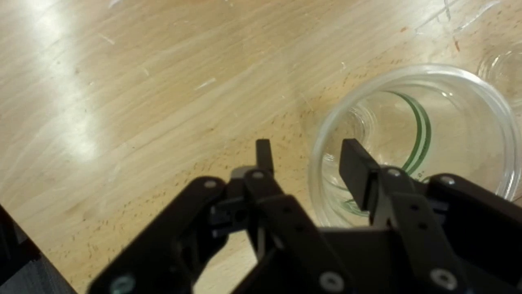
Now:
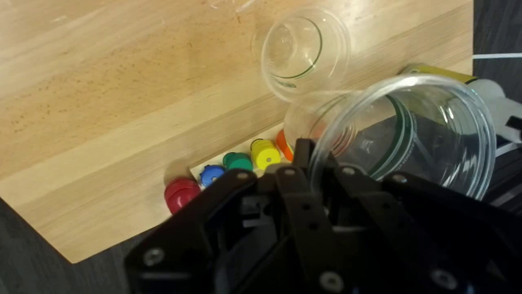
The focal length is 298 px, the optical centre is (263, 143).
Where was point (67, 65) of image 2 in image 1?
[213, 147]
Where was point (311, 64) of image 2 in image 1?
out of view
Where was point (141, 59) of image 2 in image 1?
[312, 125]
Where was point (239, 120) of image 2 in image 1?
hidden
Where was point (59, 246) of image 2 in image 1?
out of view
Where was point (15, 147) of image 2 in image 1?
hidden
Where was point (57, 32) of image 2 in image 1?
[203, 102]
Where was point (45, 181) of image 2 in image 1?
out of view
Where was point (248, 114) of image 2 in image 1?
hidden
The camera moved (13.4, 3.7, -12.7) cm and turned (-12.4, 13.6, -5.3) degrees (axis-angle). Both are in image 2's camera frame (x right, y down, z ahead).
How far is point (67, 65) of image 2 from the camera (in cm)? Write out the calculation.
In image 1: (213, 147)
Lens distortion: small
Without the rotation = (213, 147) rotated by (12.4, -13.6, 5.3) degrees = (136, 71)
Disparity in x = 136 - 67 = 69 px
Pixels from centre = 136 - 263 = -127 px
Depth = (focal length × move right - pixels from centre × move ahead) / disparity = (298 × 13.4 - (-127) × (-12.7)) / 69 = (3993.2 - 1612.9) / 69 = 2380.3 / 69 = 34.5 cm
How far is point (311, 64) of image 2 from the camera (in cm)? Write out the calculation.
In image 1: out of view, so can't triangulate
Depth by eye ≈ 41.9 cm
